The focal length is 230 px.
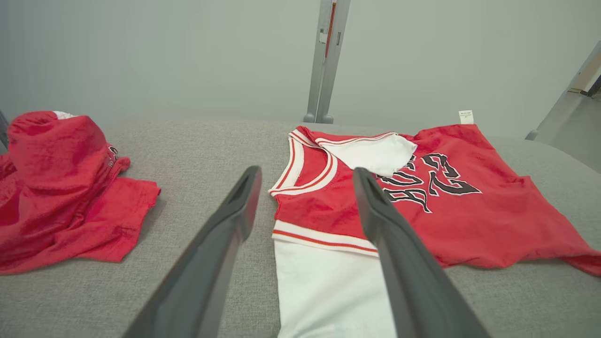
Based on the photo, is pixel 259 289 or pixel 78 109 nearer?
pixel 259 289

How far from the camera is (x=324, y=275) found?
208 millimetres

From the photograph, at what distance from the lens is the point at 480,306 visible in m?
0.211

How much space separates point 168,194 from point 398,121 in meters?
0.811

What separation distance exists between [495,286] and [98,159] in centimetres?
44.9

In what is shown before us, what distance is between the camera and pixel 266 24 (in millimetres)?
626

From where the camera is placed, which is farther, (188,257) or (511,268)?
(511,268)

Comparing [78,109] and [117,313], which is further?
[78,109]

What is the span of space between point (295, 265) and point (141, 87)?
739 mm

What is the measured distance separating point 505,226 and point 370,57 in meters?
0.600

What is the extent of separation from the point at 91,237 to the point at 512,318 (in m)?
0.409

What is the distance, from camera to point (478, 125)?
2.974ft

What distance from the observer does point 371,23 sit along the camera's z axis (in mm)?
651

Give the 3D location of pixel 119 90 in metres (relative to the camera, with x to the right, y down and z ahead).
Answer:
(-0.546, -0.215, 0.673)

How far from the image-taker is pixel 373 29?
66.2 centimetres

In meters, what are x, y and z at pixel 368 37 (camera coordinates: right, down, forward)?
(0.204, -0.369, 0.675)

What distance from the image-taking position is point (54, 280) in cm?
18.8

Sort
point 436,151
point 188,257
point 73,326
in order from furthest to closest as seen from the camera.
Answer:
point 436,151 > point 73,326 > point 188,257

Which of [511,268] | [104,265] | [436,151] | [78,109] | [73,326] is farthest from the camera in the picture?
[78,109]

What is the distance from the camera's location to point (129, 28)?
1.916 feet

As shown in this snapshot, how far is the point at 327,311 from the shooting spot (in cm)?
18.6

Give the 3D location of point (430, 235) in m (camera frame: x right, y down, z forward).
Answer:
(0.147, 0.084, 0.255)

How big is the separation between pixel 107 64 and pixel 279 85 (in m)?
0.493
